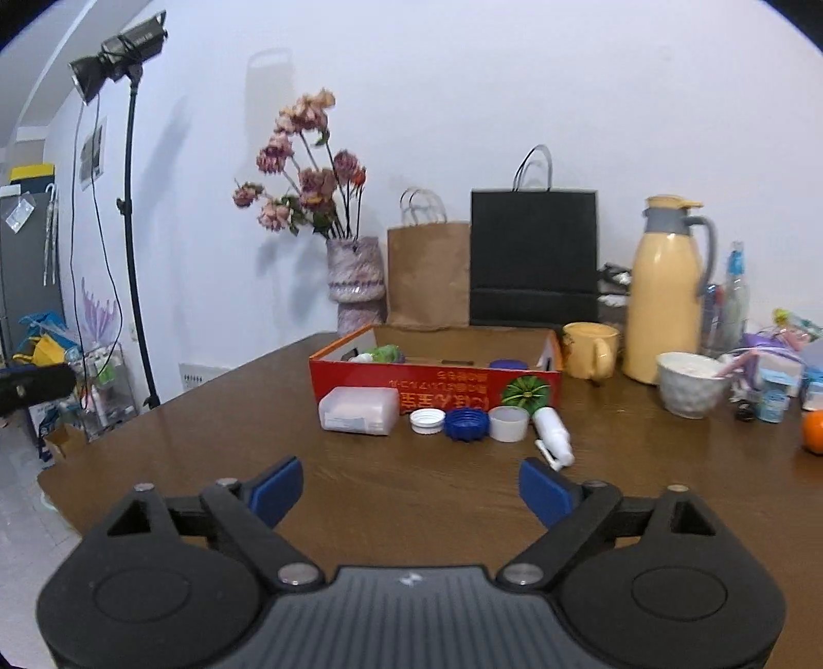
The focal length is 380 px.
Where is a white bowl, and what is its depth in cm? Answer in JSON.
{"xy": [690, 389], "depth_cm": 39.8}
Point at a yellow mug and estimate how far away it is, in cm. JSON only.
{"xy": [590, 345], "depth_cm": 56.2}
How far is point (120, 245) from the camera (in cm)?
132.0
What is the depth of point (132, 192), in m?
1.19
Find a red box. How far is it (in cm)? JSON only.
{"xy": [444, 372], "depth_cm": 45.7}
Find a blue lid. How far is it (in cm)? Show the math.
Position in the image: (464, 423)
Opposite edges: (444, 424), (488, 424)
Span in pixels = 488 − 444 = 44 px
True span ≈ 5.0 cm
Depth = focal length × true span ÷ span in pixels = 380 × 5.0 ÷ 44 = 43.2 cm
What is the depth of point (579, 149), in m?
0.66
